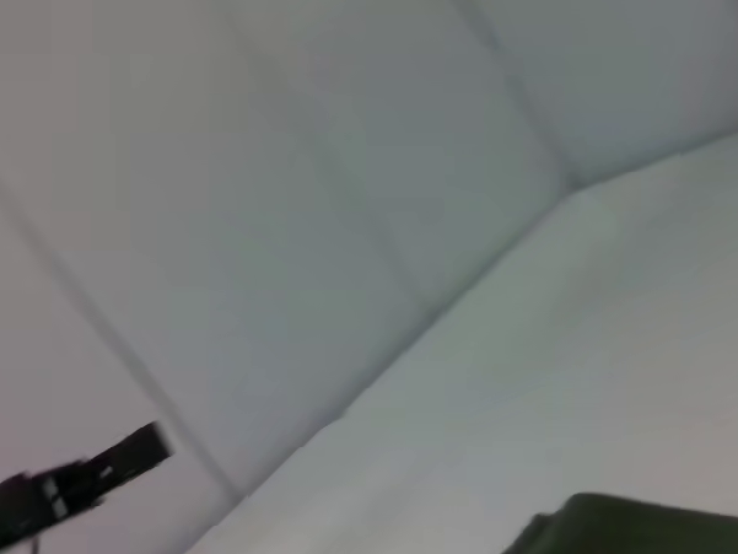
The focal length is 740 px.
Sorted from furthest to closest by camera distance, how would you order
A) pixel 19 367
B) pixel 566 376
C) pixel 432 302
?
pixel 432 302 > pixel 19 367 > pixel 566 376

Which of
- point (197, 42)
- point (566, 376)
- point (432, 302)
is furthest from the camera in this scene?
point (432, 302)

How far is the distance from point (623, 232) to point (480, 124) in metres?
0.33

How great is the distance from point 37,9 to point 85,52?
65 mm

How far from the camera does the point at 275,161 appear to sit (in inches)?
38.24

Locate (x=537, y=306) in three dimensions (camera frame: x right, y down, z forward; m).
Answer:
(0.197, 0.035, 0.873)

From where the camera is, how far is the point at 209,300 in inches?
35.61

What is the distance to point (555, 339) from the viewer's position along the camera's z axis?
75.9 centimetres

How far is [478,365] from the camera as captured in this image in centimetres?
81.8

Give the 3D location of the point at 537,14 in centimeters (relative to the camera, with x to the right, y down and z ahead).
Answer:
(24.3, -38.1, 108.2)

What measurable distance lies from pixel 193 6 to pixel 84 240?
0.32m

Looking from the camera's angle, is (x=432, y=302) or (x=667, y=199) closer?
(x=667, y=199)

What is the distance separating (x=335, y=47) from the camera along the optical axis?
3.383 ft

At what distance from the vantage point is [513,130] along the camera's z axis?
46.66 inches

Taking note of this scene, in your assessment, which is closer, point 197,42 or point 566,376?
point 566,376

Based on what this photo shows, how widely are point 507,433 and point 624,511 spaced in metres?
0.19

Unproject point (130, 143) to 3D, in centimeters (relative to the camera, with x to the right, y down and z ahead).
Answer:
(-27.9, -15.7, 87.7)

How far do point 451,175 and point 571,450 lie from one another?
2.050 feet

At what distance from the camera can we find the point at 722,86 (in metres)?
0.97

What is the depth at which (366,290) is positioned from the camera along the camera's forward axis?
3.347ft

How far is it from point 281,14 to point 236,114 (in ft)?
0.52

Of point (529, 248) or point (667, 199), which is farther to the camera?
point (529, 248)

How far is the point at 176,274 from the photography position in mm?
887
